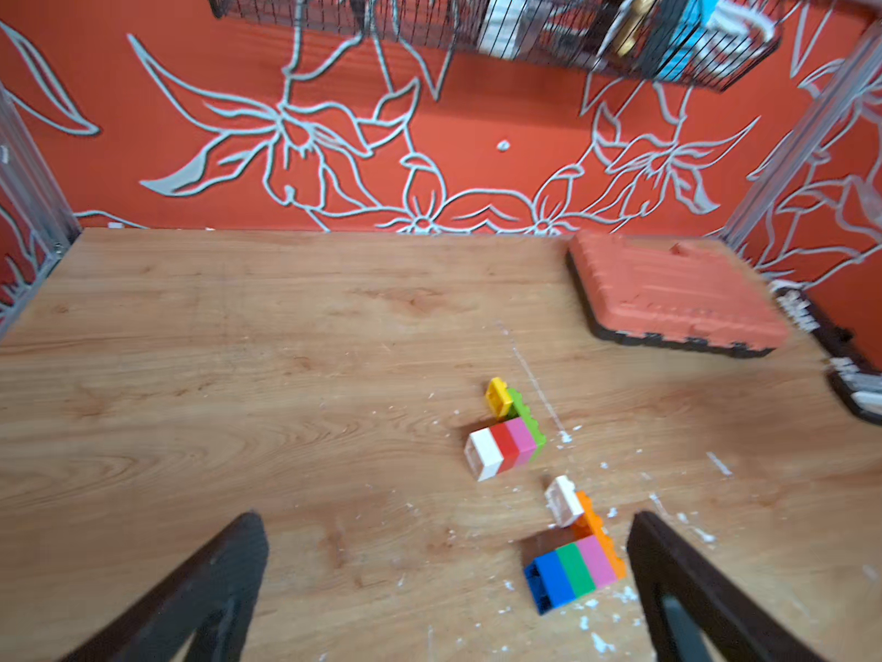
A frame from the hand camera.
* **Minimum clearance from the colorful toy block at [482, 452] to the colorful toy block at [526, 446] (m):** 0.019
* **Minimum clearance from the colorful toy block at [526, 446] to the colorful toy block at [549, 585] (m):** 0.076
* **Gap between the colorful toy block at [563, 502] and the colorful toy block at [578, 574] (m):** 0.023
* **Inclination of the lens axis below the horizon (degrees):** 45
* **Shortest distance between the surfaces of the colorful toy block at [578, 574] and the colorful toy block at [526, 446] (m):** 0.073
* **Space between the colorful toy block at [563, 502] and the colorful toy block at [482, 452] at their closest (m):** 0.047
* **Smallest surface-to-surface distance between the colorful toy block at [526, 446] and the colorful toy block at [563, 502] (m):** 0.026
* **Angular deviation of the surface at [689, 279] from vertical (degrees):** 88
